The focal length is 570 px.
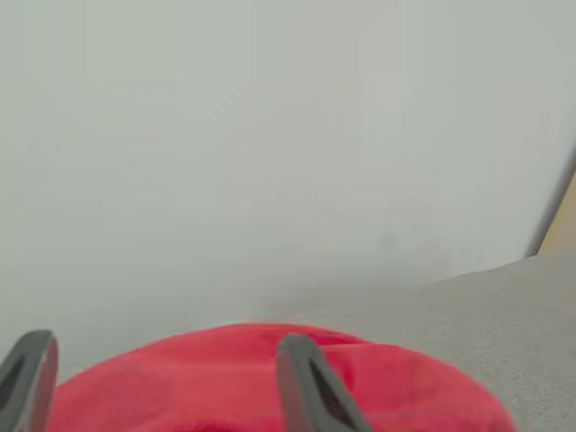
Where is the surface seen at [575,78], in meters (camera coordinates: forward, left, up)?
(1.006, -0.432, 0.205)

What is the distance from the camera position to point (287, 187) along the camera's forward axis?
0.682 meters

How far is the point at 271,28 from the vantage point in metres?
0.590

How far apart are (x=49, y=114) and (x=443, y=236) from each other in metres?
0.654

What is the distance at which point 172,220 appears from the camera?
58.9 centimetres

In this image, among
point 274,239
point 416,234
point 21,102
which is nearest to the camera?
point 21,102

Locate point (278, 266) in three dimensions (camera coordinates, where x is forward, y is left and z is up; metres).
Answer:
(0.722, 0.014, -0.063)

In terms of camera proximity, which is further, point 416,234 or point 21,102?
point 416,234

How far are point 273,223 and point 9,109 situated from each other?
0.333 metres

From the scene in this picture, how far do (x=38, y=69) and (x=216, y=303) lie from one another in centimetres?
33.7

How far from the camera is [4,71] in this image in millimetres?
432

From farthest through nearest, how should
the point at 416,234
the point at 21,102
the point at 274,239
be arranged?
the point at 416,234 > the point at 274,239 > the point at 21,102

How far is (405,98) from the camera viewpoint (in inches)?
29.79

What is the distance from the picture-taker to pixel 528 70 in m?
0.908

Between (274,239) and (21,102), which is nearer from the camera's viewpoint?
(21,102)

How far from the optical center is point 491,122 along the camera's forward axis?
902mm

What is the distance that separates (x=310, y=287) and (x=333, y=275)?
1.56 inches

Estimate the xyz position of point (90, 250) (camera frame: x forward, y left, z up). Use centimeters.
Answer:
(53.7, 19.4, -3.1)

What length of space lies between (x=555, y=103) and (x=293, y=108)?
1.765ft

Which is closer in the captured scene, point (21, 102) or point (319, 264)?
point (21, 102)

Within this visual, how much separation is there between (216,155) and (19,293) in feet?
0.797

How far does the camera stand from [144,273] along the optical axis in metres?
0.590

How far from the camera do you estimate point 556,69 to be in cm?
95.9
